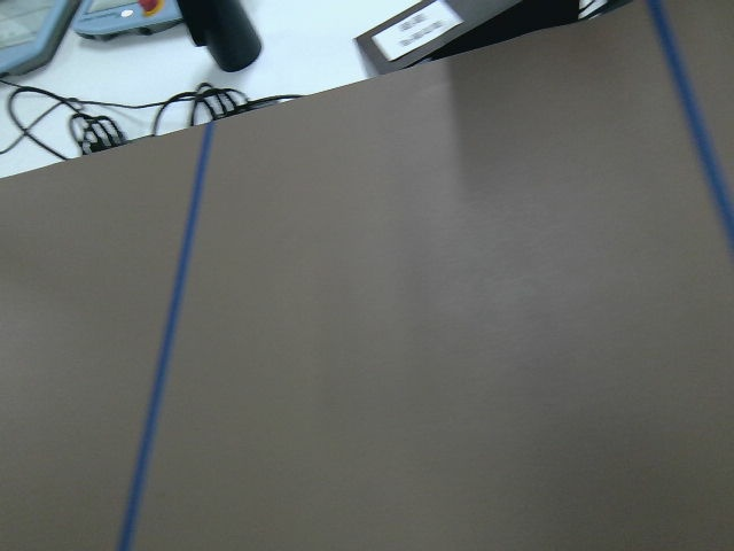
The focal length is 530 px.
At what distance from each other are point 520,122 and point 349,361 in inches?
8.89

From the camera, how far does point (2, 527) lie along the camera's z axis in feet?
1.310

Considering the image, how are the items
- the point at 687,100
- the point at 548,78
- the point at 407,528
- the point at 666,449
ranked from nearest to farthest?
the point at 666,449, the point at 407,528, the point at 687,100, the point at 548,78

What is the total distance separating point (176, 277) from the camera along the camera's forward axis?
45.7cm

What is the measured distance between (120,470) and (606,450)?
33.2 cm

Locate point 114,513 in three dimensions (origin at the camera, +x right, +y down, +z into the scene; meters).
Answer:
(-0.180, 0.170, 0.375)

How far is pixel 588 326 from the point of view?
0.326 meters

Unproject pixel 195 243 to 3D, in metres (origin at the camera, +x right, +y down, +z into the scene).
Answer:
(-0.152, -0.026, 0.467)

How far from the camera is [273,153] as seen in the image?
0.486 meters

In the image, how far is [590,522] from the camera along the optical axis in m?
0.281

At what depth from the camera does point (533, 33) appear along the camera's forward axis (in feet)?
1.472

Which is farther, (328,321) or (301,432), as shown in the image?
(328,321)

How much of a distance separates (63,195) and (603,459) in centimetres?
55.9

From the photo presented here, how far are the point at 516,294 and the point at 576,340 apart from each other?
1.87 inches

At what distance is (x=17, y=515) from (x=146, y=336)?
16.0 cm

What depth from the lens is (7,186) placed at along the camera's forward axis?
60.3cm

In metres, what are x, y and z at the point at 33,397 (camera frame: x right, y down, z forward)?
(-0.283, 0.105, 0.448)

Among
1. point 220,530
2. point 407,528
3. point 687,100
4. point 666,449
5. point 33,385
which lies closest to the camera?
point 666,449

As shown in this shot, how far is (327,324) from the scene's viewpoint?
38.7cm

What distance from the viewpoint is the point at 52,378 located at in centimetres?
45.1

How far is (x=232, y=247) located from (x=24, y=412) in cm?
22.2

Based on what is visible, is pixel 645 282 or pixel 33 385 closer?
pixel 645 282
